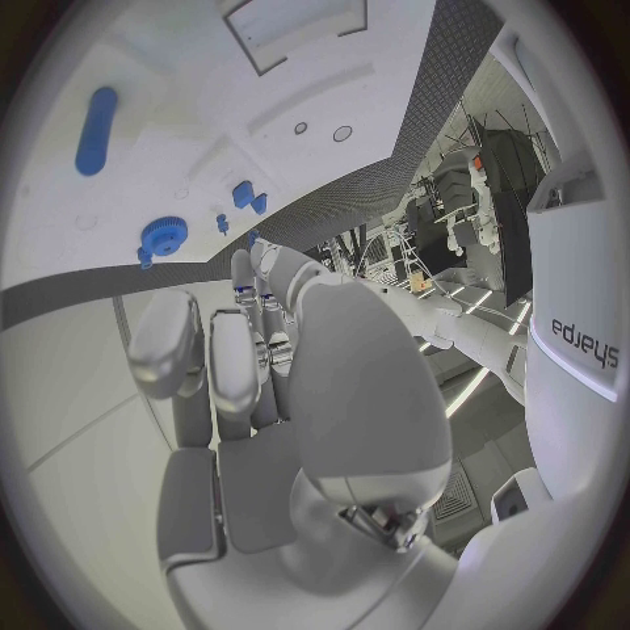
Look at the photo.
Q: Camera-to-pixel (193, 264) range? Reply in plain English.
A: It's about 0.312 m away.
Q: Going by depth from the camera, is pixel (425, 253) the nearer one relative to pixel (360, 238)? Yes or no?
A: No
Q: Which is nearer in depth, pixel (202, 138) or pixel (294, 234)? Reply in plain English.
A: Pixel (202, 138) is nearer.
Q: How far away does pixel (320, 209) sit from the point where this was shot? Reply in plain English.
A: Maybe 0.334 m.
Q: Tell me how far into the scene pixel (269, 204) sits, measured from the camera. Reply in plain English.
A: 0.236 m or so.
